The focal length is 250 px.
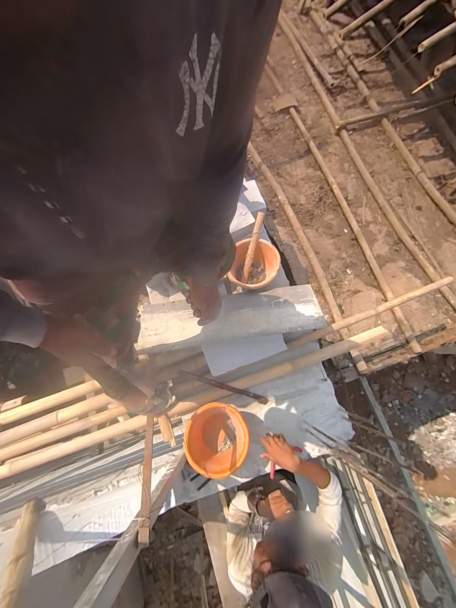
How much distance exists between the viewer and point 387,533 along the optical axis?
1071 millimetres

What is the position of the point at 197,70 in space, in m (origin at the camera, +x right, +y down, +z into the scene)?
(-0.025, -0.191, 0.208)

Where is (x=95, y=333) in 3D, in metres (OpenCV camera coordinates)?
(-0.265, 0.058, 0.509)

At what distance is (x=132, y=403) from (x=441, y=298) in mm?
2191

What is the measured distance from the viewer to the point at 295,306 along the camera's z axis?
1.123m

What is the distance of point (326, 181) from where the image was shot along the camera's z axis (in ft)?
7.121

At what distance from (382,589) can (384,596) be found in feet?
0.080

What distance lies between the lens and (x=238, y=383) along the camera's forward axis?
1.200 metres

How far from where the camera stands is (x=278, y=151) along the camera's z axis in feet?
7.517

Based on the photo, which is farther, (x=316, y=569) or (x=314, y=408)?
(x=314, y=408)

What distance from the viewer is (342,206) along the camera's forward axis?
208.0 cm

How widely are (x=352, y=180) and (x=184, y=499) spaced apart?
2532 millimetres

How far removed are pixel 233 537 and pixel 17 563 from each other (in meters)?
0.760

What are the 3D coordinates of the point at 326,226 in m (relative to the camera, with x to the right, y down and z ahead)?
(0.794, -0.624, 2.060)

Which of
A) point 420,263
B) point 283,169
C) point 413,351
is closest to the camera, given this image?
point 413,351

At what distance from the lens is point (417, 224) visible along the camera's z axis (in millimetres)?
2057

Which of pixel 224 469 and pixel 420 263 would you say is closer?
pixel 224 469

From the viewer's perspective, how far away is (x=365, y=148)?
2.276 meters

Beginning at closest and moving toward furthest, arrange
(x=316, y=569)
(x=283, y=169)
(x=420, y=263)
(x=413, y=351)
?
(x=316, y=569)
(x=413, y=351)
(x=420, y=263)
(x=283, y=169)

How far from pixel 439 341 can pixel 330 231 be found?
1.097 metres

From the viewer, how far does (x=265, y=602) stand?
26.26 inches

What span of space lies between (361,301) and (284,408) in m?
1.095

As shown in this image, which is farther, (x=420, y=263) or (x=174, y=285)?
(x=420, y=263)
